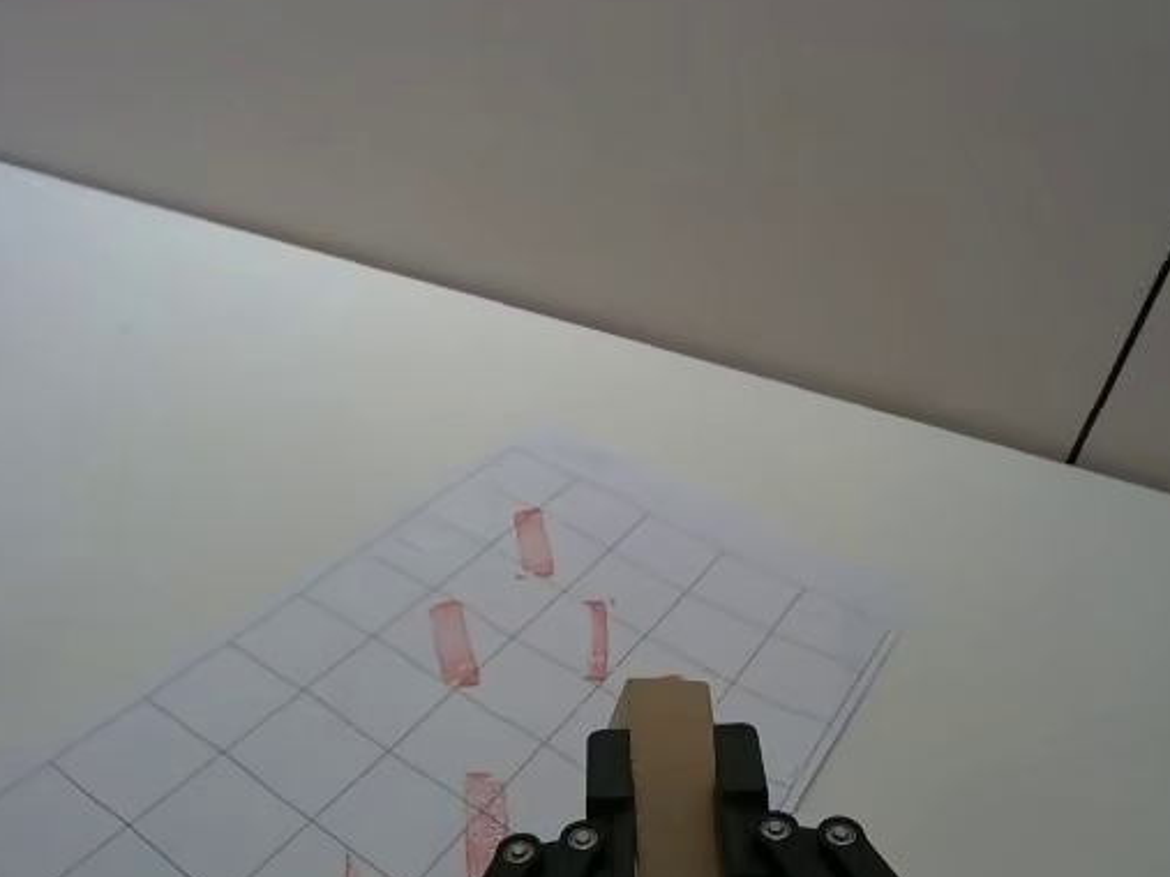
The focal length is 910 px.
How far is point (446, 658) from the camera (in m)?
0.329
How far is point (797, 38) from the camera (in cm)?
41.7
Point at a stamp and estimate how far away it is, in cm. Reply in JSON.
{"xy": [668, 753], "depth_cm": 16.8}
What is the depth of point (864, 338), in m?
0.496
